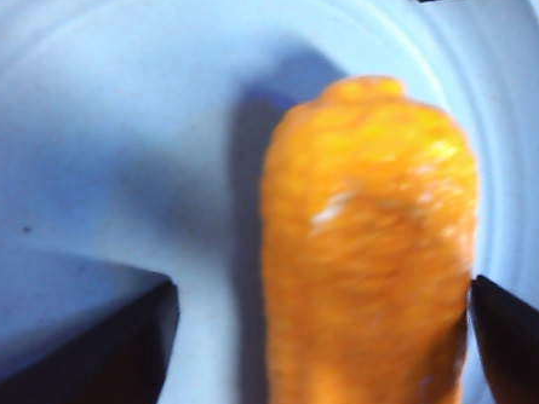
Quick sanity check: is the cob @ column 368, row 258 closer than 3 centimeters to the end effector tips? Yes.
